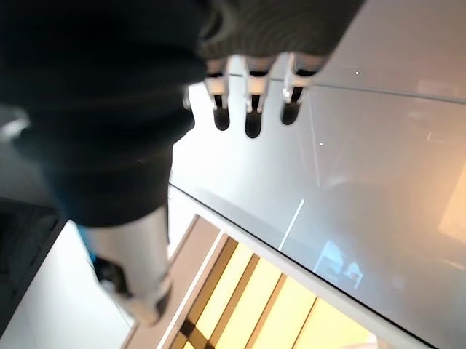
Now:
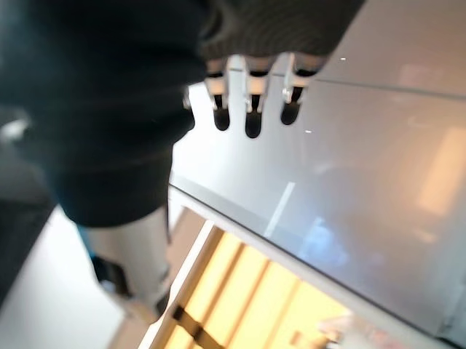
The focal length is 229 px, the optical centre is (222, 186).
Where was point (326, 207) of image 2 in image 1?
[344, 220]
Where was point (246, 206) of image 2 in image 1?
[259, 218]
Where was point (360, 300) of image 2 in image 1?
[382, 322]
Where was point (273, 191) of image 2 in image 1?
[287, 202]
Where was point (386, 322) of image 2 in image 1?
[410, 346]
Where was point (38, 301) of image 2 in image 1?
[50, 307]
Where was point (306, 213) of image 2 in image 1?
[322, 226]
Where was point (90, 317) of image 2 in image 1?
[100, 326]
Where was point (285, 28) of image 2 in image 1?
on the gripper
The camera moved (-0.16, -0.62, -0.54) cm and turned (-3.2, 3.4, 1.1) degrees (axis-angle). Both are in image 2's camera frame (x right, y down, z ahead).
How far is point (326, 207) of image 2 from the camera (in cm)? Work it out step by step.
In image 1: (344, 220)
Lens distortion: small
Corrected for the turn = (344, 220) rotated by (3.2, -3.4, -1.1) degrees = (327, 204)
Disparity in y = 204 - 207 = -3 px, too small to triangulate
Estimated depth ≈ 48.2 cm
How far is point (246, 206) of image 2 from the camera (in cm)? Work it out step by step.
In image 1: (259, 218)
Lens distortion: small
Corrected for the turn = (259, 218) rotated by (3.2, -3.4, -1.1) degrees = (245, 204)
Disparity in y = 204 - 206 = -2 px, too small to triangulate
Estimated depth ≈ 53.5 cm
